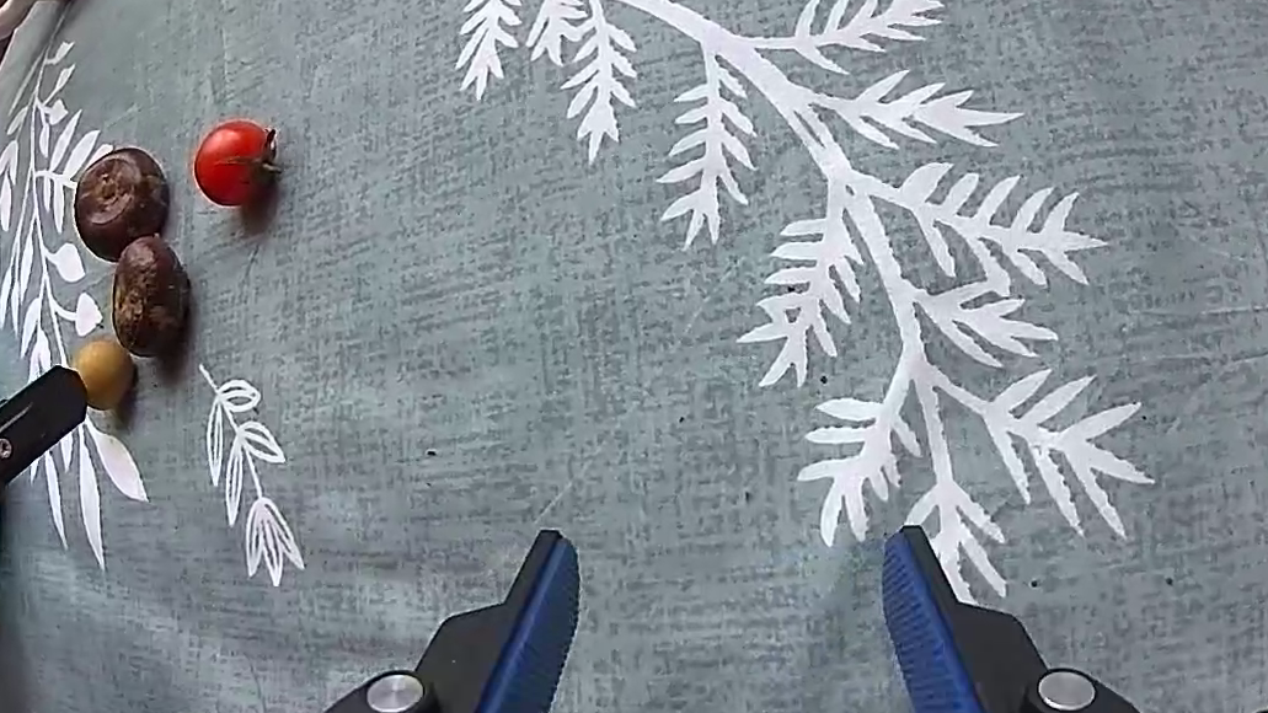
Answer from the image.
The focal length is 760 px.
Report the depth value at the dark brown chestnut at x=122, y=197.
~0.205 metres
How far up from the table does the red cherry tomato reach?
~0.020 metres
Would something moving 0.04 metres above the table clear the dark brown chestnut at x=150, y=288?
yes
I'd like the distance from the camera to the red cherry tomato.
~0.187 metres
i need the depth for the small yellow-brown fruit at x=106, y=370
~0.201 metres
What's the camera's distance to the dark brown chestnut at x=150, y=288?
~0.189 metres
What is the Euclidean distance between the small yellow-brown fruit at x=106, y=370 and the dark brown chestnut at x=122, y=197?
~0.063 metres
